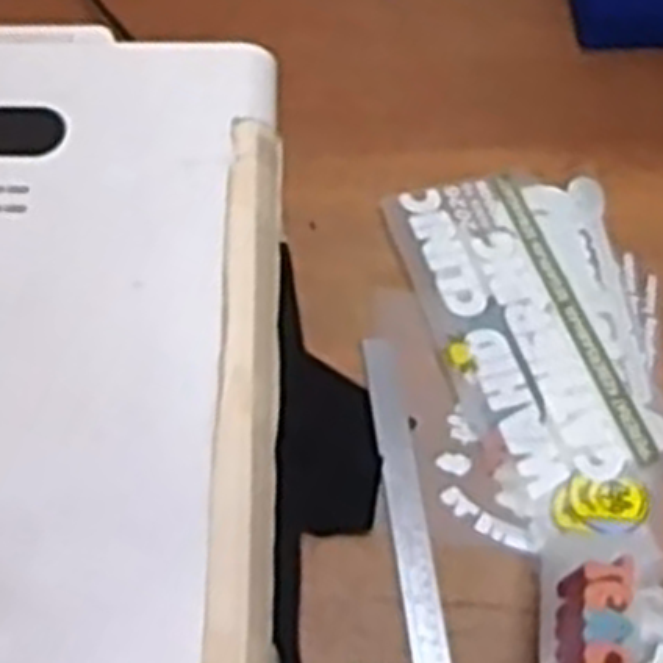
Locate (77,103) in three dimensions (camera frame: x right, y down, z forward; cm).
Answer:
(-17.8, -16.0, 82.0)

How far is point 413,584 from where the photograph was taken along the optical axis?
858 millimetres

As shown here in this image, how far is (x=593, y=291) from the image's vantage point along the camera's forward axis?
973 millimetres

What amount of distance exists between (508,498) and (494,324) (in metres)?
0.139

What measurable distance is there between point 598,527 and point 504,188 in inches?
11.50

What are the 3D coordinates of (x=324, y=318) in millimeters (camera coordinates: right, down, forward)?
(-6, -11, 940)

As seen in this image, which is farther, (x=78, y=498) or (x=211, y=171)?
(x=211, y=171)

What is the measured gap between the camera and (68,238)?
763mm

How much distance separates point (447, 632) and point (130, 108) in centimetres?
42.0

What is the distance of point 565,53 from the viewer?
1092 mm

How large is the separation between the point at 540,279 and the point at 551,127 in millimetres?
148

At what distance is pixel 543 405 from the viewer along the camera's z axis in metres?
0.928

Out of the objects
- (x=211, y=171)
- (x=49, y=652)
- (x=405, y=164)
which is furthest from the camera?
(x=405, y=164)

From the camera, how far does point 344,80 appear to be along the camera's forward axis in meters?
1.048

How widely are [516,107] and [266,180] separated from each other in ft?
1.059

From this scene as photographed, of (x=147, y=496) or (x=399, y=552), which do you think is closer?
(x=147, y=496)

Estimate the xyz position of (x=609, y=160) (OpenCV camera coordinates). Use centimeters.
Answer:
(23.0, -14.4, 102.9)

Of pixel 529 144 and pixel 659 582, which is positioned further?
pixel 529 144

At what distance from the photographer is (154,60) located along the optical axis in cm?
84.2

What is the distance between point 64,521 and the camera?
2.241ft

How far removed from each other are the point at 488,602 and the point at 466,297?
236 mm

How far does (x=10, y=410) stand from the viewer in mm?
707

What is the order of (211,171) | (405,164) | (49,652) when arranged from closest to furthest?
(49,652) < (211,171) < (405,164)
